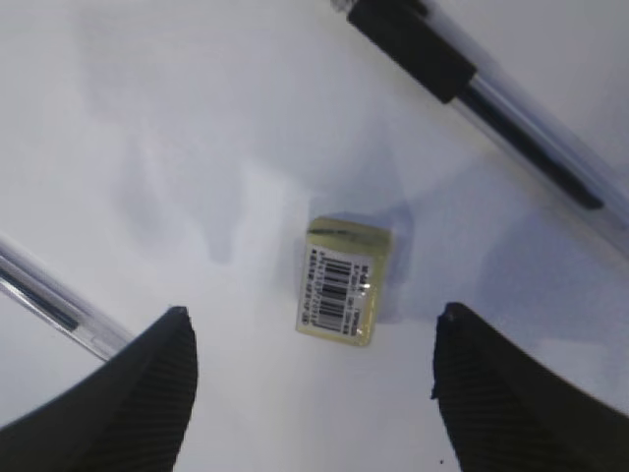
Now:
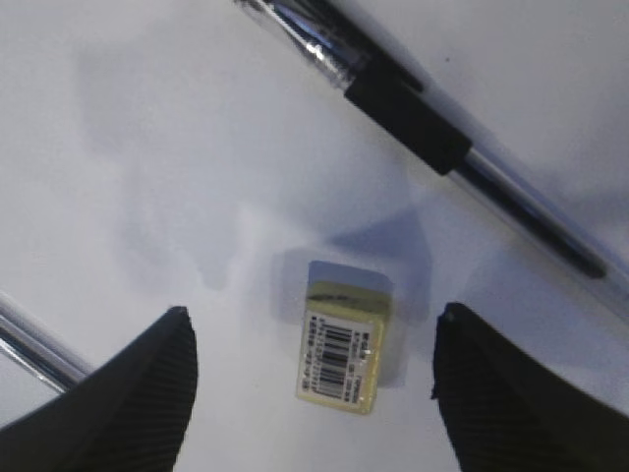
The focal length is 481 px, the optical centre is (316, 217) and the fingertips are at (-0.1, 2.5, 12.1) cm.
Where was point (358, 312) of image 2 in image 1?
[357, 246]
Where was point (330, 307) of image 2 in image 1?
[330, 240]
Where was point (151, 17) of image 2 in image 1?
out of view
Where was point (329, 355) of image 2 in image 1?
[329, 288]
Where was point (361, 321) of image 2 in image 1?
[360, 254]
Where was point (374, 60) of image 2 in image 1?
out of view
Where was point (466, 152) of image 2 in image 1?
[469, 80]
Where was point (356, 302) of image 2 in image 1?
[355, 236]
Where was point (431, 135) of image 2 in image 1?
[435, 60]
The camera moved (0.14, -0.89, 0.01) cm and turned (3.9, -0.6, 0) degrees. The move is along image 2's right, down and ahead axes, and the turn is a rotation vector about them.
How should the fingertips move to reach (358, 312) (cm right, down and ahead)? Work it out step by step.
In image 1: (357, 246)
Lens distortion: small
Corrected for the turn = (357, 246) rotated by (-3.9, 0.6, 0) degrees = (362, 279)
Disparity in y = 279 − 312 = -33 px
Pixels from centre = 279 − 217 = 62 px
Depth = (focal length × move down − pixels from centre × move ahead) / disparity = (481 × (-0.89) − 62 × 0.01) / (-33) = (-428.09 − 0.62) / (-33) = -428.71 / (-33) = 13.0 cm
Right of the camera = (x − centre x) × depth / focal length = (358 − 316) × 13.0 / 481 = 1.1 cm
Down from the camera = (y − centre y) × depth / focal length = (312 − 217) × 13.0 / 481 = 2.6 cm
Offset = (right, down, depth) − fingertips = (1.1, 2.6, 13.0) − (-0.1, 2.5, 12.1) = (1.2, 0.1, 0.9) cm
If I closed now, would that point be between the fingertips? maybe
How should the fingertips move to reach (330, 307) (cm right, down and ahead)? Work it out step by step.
In image 1: (330, 240)
Lens distortion: small
Corrected for the turn = (330, 240) rotated by (-3.9, 0.6, 0) degrees = (335, 273)
Disparity in y = 273 − 307 = -34 px
Pixels from centre = 273 − 217 = 56 px
Depth = (focal length × move down − pixels from centre × move ahead) / disparity = (481 × (-0.89) − 56 × 0.01) / (-34) = (-428.09 − 0.56) / (-34) = -428.65 / (-34) = 12.6 cm
Right of the camera = (x − centre x) × depth / focal length = (330 − 316) × 12.6 / 481 = 0.4 cm
Down from the camera = (y − centre y) × depth / focal length = (307 − 217) × 12.6 / 481 = 2.4 cm
Offset = (right, down, depth) − fingertips = (0.4, 2.4, 12.6) − (-0.1, 2.5, 12.1) = (0.5, -0.1, 0.5) cm
If I closed now, would that point be between the fingertips? maybe
